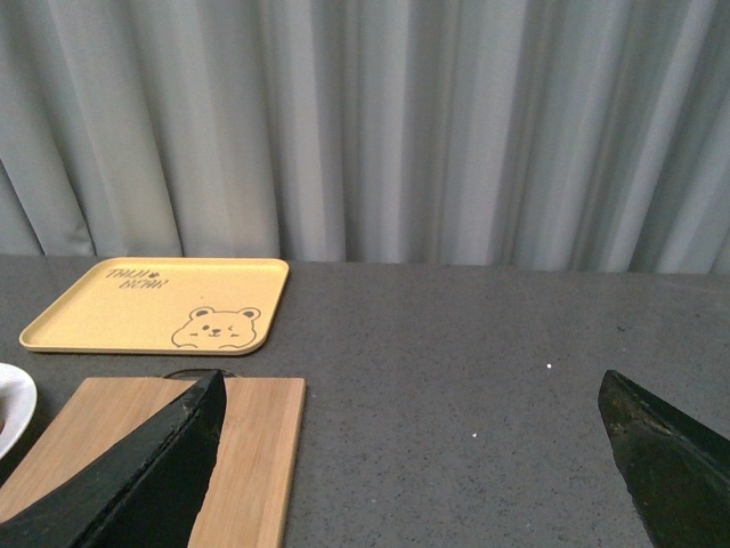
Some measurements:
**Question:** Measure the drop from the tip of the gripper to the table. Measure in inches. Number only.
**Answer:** 11.1

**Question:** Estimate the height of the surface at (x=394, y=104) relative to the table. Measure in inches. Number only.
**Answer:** 9.7

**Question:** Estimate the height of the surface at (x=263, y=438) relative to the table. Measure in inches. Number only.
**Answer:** 0.6

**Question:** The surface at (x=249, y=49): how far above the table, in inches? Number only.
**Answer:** 12.5

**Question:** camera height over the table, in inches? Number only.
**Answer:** 13.9

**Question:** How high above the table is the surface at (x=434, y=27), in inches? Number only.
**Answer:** 13.5

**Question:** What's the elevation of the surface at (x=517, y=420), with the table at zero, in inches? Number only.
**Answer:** 0.0

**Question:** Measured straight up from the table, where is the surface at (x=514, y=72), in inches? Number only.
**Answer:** 11.4

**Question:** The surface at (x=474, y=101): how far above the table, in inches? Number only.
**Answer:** 9.8

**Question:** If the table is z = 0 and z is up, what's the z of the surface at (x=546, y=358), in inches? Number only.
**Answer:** 0.0

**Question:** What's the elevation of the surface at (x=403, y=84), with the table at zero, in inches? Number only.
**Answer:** 10.8

